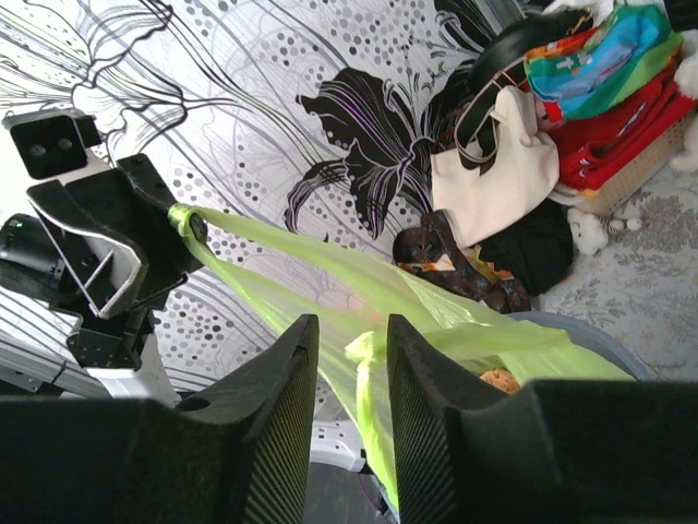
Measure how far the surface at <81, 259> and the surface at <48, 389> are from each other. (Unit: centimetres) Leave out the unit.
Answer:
79.1
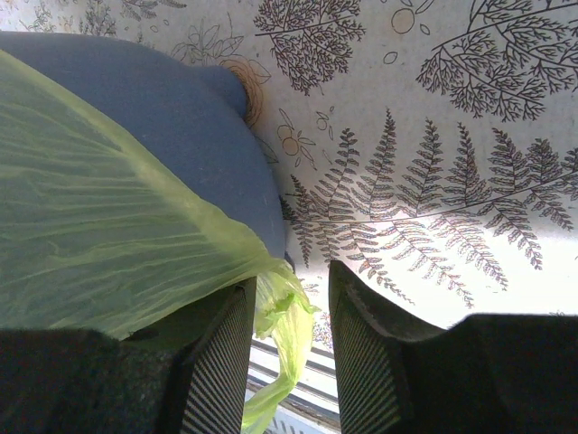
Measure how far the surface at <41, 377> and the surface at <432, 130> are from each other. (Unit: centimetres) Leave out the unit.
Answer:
15.1
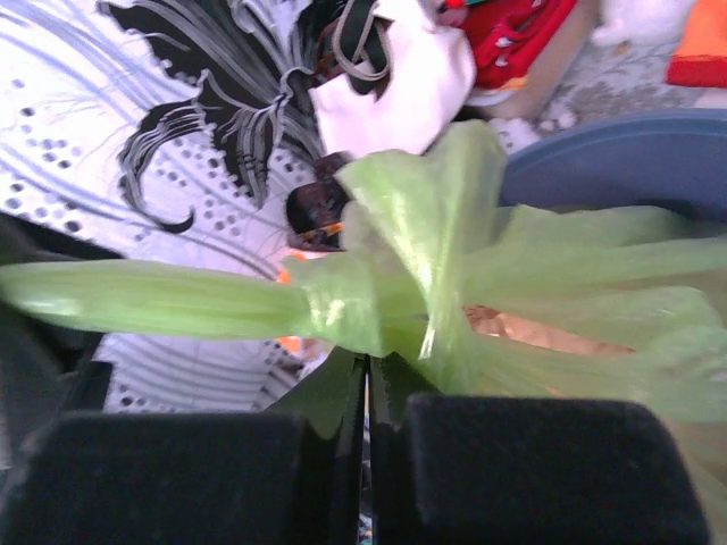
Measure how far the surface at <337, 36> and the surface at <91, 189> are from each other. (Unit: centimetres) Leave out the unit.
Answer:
39.4
